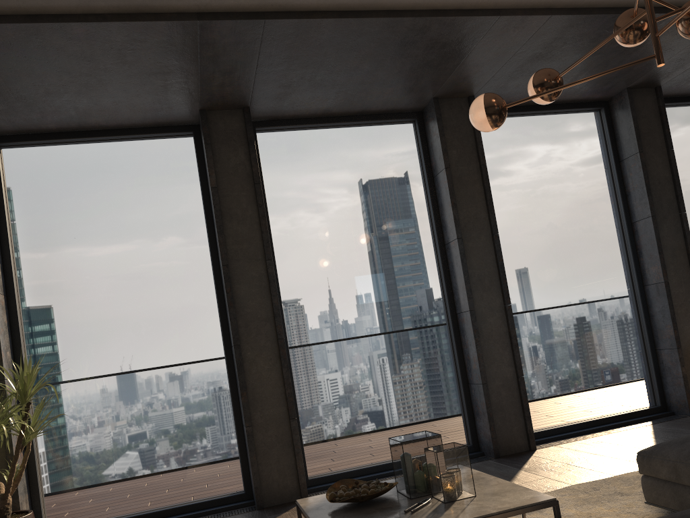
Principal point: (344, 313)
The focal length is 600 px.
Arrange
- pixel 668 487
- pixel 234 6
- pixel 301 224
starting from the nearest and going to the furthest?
1. pixel 668 487
2. pixel 234 6
3. pixel 301 224

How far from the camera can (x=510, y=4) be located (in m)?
3.81

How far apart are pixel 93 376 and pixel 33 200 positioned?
1.39 meters

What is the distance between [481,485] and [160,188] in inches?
131

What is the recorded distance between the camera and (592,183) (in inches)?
220

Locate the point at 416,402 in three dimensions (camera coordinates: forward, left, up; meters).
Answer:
(4.97, -0.59, -0.74)

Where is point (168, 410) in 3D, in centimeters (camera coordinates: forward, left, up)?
(451, 134, -73)

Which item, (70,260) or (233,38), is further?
(70,260)

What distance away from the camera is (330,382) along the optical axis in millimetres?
4822

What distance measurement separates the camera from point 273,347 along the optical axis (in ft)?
14.7

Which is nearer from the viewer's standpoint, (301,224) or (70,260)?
(70,260)

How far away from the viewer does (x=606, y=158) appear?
566 cm

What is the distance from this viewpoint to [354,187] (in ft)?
16.5

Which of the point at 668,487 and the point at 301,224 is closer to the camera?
the point at 668,487

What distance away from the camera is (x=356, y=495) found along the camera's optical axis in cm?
278

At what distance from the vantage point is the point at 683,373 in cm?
526

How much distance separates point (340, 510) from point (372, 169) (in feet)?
10.5

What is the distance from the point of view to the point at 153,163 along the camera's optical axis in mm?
4673

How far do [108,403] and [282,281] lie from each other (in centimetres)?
161

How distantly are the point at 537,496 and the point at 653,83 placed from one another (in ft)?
15.1

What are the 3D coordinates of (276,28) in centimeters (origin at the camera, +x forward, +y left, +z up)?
(358, 41, 171)

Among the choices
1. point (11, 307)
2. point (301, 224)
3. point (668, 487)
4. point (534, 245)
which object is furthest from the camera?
point (534, 245)

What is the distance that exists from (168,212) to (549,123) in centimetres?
355
